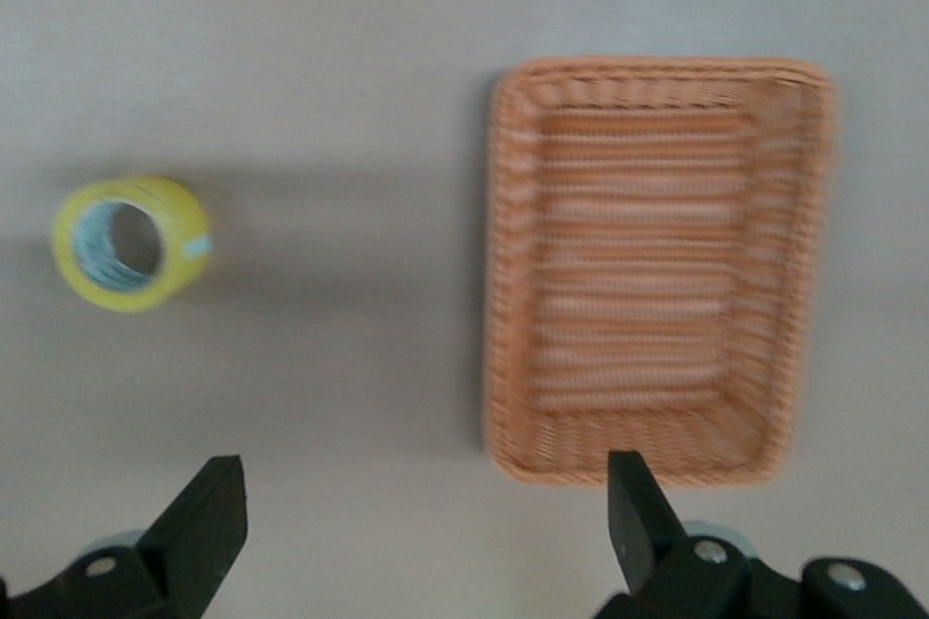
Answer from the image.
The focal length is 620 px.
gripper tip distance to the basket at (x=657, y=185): 39.9 centimeters
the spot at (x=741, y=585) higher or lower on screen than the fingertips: lower
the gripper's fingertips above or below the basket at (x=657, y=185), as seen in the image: below
